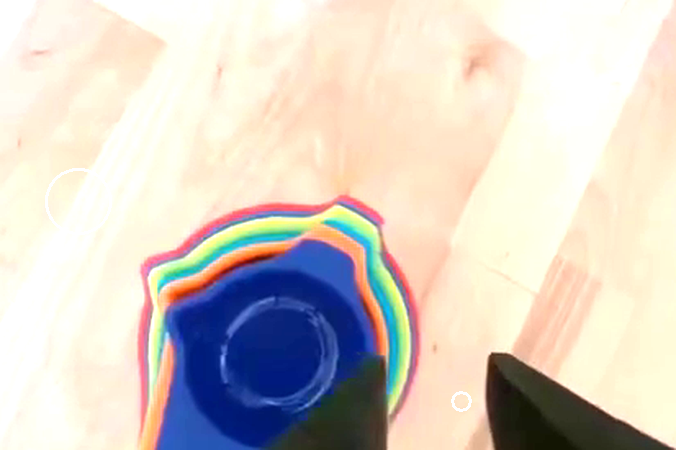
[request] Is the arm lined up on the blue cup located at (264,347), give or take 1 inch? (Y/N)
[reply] N.
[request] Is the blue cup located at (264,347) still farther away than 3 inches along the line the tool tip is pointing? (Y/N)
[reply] N.
